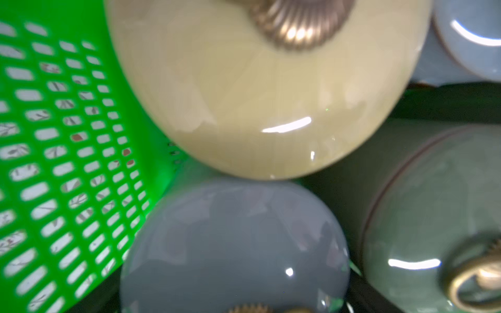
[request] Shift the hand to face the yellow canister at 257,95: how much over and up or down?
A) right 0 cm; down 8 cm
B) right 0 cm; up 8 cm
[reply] B)
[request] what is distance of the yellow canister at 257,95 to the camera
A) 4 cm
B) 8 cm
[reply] A)
